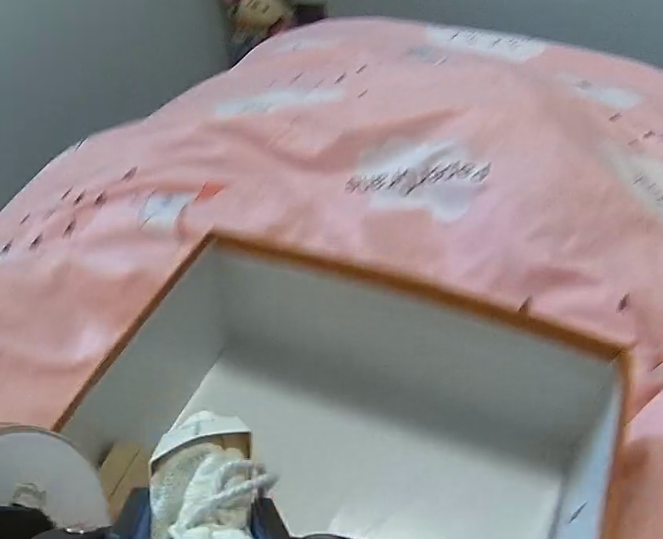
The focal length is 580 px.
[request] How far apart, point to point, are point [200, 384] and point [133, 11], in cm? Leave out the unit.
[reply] 172.1
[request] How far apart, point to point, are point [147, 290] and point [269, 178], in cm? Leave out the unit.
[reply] 26.4
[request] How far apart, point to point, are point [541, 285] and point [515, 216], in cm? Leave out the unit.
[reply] 8.2
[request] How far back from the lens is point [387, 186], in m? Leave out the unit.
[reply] 0.693
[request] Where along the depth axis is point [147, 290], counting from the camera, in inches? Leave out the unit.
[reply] 19.6
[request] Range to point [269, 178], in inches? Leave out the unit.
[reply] 28.1
